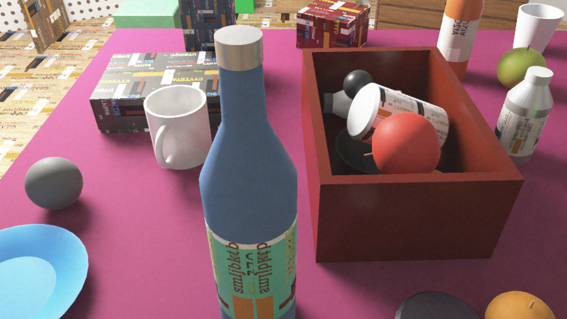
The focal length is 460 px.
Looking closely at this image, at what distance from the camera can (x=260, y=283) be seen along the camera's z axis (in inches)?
14.89

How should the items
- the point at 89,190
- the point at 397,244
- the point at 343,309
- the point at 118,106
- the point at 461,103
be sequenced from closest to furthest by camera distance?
1. the point at 343,309
2. the point at 397,244
3. the point at 461,103
4. the point at 89,190
5. the point at 118,106

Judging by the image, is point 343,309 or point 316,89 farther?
point 316,89

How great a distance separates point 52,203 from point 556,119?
75.4 cm

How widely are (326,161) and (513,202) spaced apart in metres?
0.194

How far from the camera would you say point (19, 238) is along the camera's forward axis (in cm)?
53.3

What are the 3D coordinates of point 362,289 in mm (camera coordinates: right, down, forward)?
(85, 140, 491)

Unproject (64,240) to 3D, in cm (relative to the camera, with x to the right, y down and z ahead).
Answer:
(-25.3, 9.4, 52.7)

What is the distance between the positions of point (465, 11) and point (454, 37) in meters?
0.046

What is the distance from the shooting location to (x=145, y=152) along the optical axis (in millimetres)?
679

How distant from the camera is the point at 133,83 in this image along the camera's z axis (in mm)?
716

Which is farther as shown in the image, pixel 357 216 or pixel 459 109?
pixel 459 109

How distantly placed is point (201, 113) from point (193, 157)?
0.219 ft

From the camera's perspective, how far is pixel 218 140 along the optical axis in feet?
1.055

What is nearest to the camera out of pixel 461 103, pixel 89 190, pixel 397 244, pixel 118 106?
pixel 397 244

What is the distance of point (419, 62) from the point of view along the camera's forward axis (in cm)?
68.3

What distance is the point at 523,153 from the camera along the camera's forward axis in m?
0.639

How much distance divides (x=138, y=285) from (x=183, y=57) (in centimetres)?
42.2

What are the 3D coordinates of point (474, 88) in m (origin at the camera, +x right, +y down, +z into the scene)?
(0.342, -0.126, 0.817)

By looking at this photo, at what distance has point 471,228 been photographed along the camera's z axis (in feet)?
1.605

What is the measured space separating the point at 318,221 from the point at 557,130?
1.554ft

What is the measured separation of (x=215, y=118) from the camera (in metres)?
0.710
